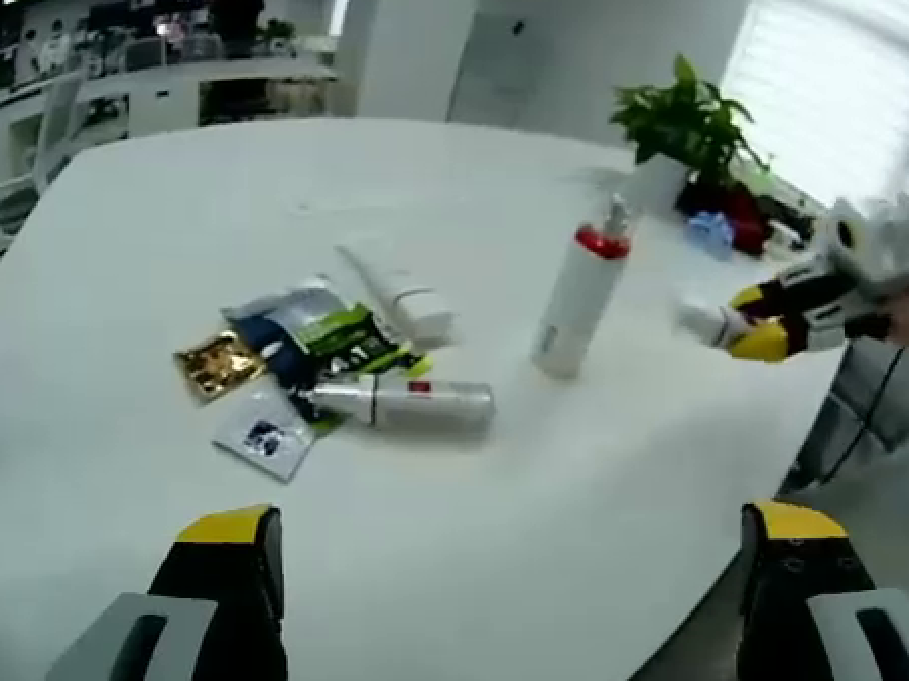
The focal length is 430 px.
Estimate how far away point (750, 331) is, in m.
0.297
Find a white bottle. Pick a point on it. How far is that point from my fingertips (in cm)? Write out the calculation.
Where the fingertips would meet: at (489, 493), depth ≈ 12.4 cm
White bottle: at (599, 250), depth ≈ 30.2 cm
Ahead = object depth − fingertip depth = 30.2 − 12.4 = 17.8 cm
Right of the fingertips ≈ 7.6 cm
Down from the fingertips ≈ -10.7 cm
Straight-line distance = √(ahead² + right² + down²) = √(17.8² + 7.6² + (-10.7)²) = 22.1 cm
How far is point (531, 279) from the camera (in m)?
0.500
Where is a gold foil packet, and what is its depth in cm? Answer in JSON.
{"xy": [222, 361], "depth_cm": 27.8}
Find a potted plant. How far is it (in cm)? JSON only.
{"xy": [684, 133], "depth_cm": 80.9}
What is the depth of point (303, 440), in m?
0.252
